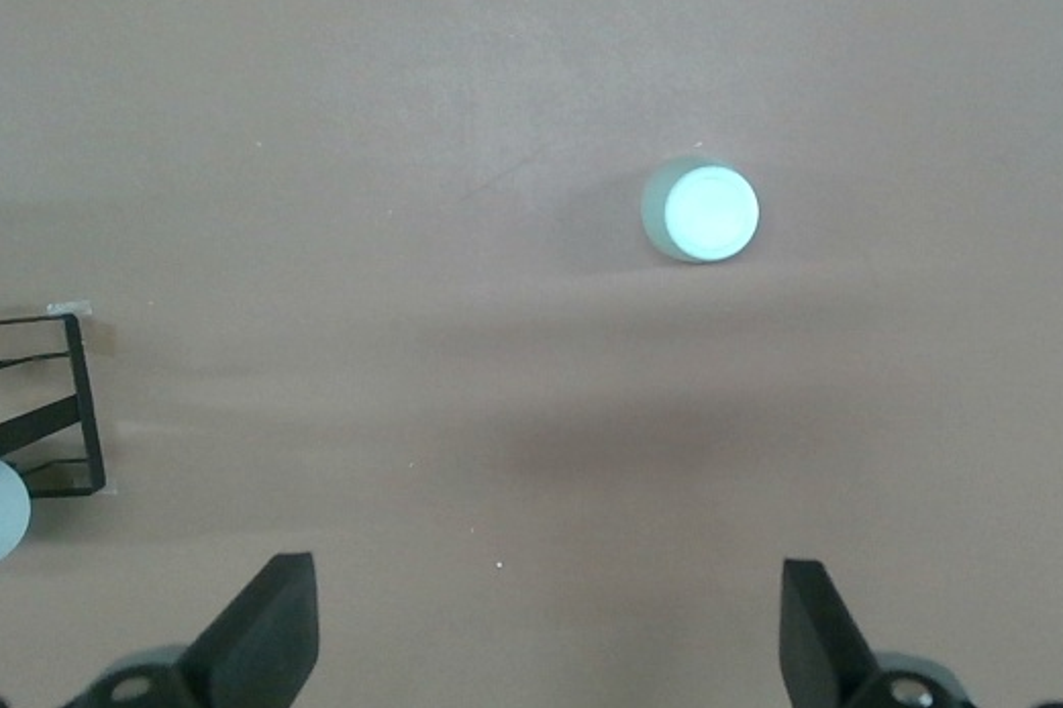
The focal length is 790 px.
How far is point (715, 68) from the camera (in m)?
0.542
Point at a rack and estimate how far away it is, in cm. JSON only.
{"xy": [74, 411], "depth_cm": 54.7}
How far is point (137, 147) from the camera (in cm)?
54.2
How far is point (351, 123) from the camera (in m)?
0.543
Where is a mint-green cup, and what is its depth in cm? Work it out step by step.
Location: (704, 211)
Edge pixels: (700, 160), (700, 262)
Apparent span = 262 - 160 = 102 px
True span: about 6.1 cm
Depth = focal length * true span / apparent span = 790 * 6.1 / 102 = 47.2 cm
